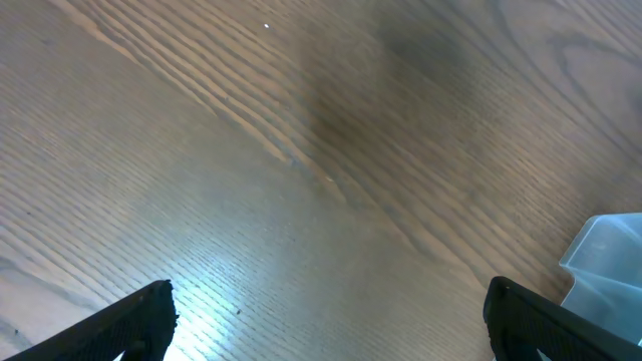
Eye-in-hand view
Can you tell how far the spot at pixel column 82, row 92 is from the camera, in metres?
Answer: 0.272 metres.
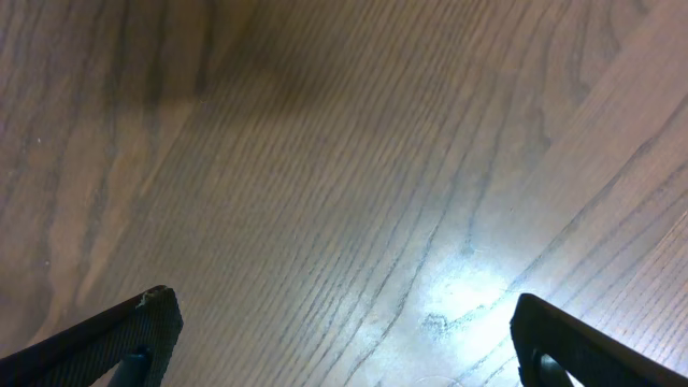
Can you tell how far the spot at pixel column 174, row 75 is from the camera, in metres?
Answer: 0.185 metres.
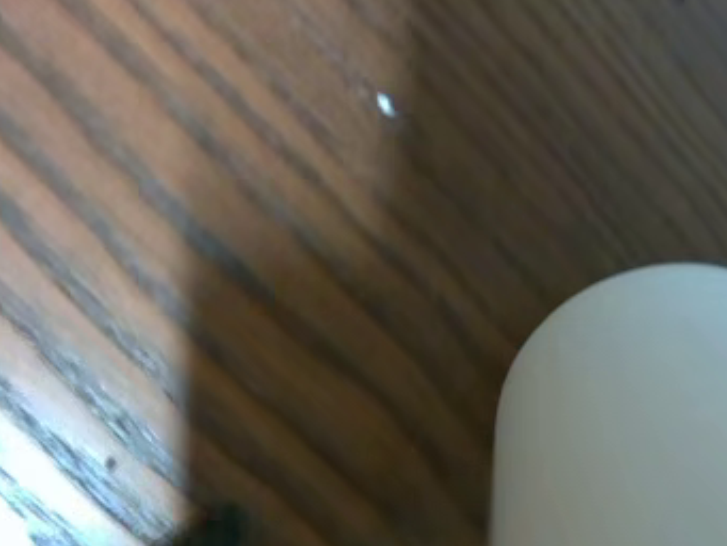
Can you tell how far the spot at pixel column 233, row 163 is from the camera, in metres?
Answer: 0.118 metres.
